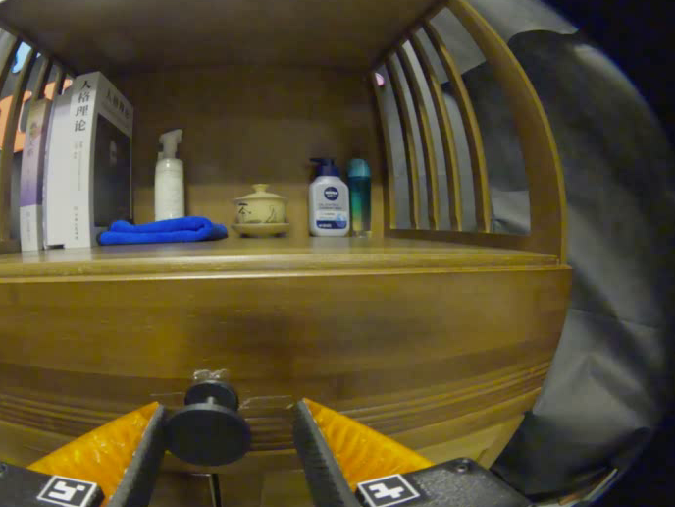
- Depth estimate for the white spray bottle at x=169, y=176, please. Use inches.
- 15.2 inches.
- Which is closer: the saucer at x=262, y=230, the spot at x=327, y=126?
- The saucer at x=262, y=230.
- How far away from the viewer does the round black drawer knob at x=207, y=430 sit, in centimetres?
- 9.6 centimetres.
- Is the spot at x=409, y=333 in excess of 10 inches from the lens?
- Nope.
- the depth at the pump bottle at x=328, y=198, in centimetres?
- 46.0 centimetres.
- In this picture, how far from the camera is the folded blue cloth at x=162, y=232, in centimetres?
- 29.9 centimetres.
